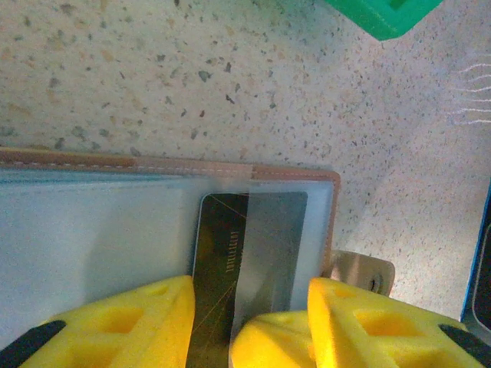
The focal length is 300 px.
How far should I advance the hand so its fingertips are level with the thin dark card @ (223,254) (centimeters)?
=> 1.2cm
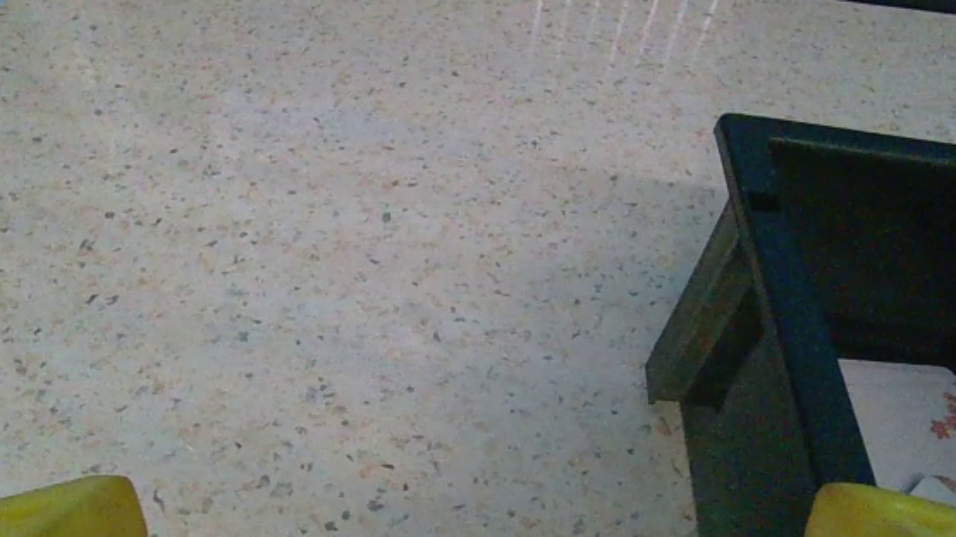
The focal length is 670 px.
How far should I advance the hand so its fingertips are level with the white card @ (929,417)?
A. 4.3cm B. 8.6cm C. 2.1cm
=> B
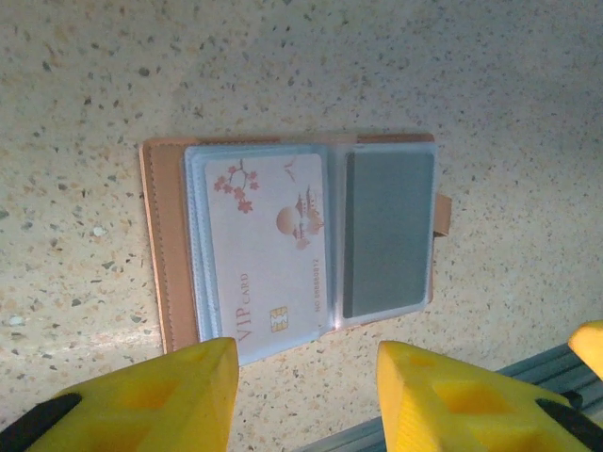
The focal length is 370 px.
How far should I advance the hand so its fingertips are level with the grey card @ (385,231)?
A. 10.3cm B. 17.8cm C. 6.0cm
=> A
